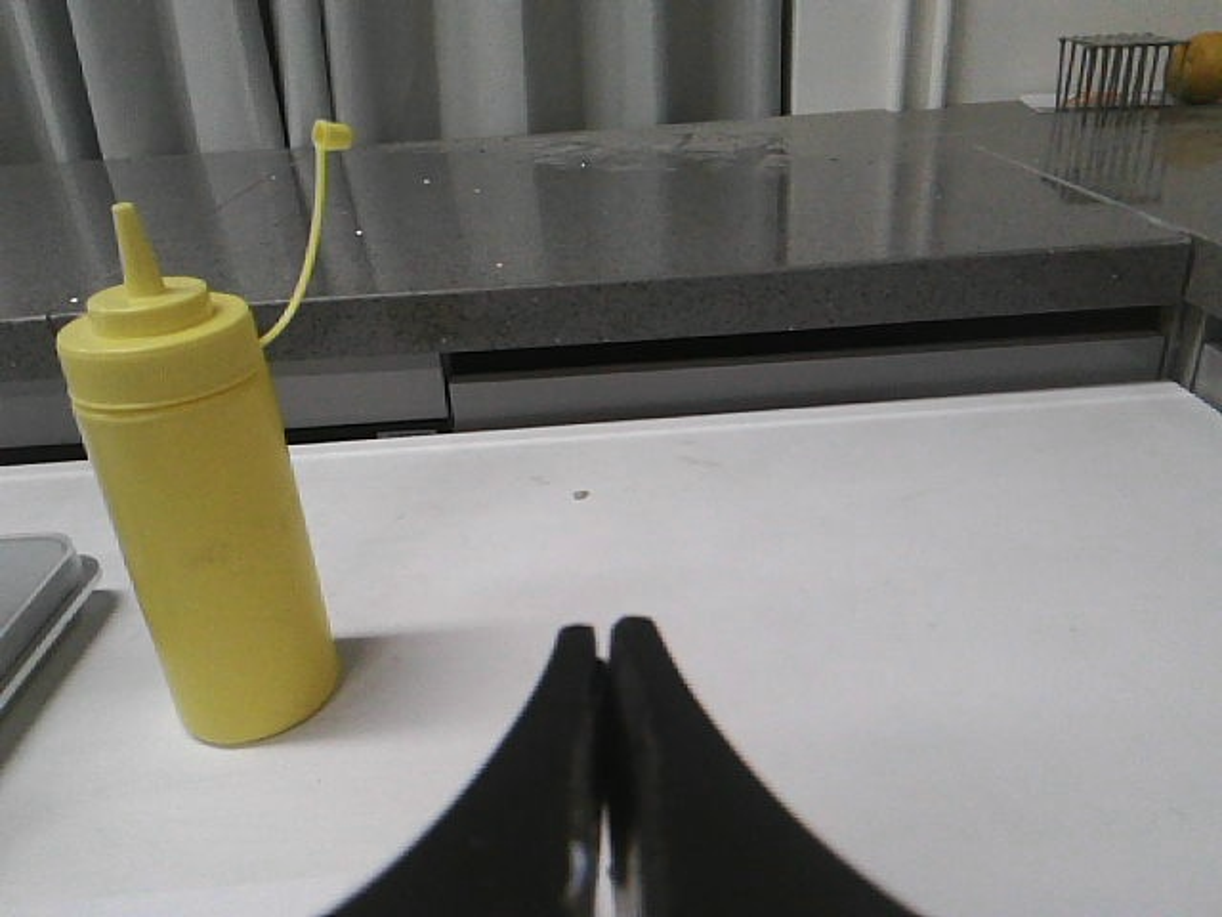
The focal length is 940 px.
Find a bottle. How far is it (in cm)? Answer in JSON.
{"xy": [176, 409], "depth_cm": 30.7}
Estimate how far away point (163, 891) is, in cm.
31.1
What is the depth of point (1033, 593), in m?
0.422
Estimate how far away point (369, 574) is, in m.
0.471
